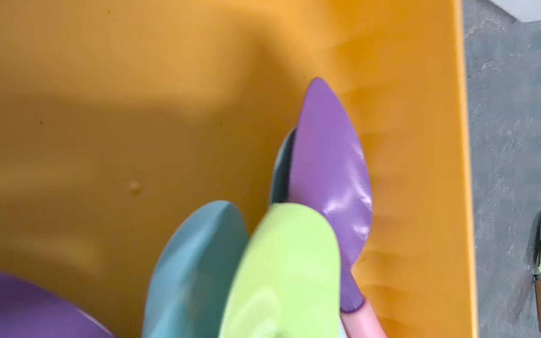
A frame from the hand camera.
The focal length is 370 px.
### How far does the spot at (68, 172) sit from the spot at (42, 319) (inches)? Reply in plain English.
In the real scene, the spot at (42, 319) and the spot at (68, 172) are separated by 1.6 inches, point to point.

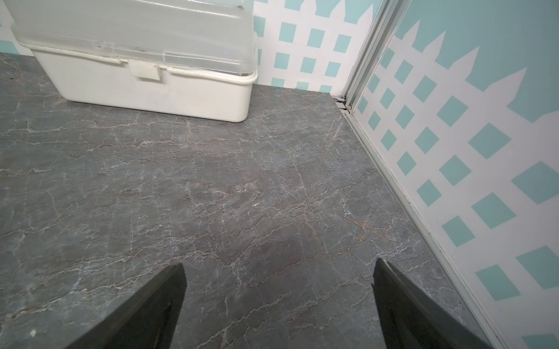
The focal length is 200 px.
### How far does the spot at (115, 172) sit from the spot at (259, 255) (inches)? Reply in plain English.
In the real scene, the spot at (259, 255) and the spot at (115, 172) are separated by 7.0 inches, point to point.

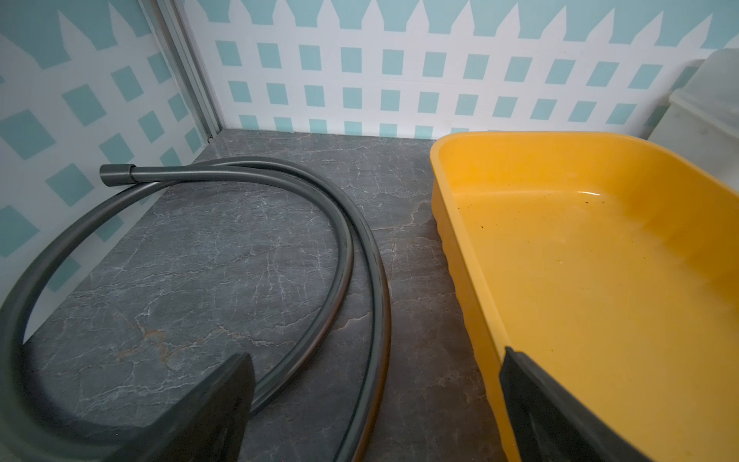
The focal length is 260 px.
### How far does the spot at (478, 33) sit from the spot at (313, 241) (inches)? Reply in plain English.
In the real scene, the spot at (313, 241) and the spot at (478, 33) are separated by 13.3 inches, point to point.

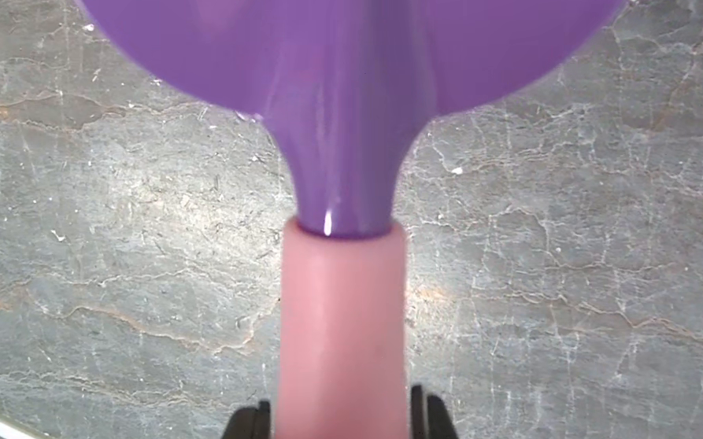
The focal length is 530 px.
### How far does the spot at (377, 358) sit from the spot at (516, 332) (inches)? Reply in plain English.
In the real scene, the spot at (516, 332) and the spot at (377, 358) are separated by 7.7 inches, point to point.

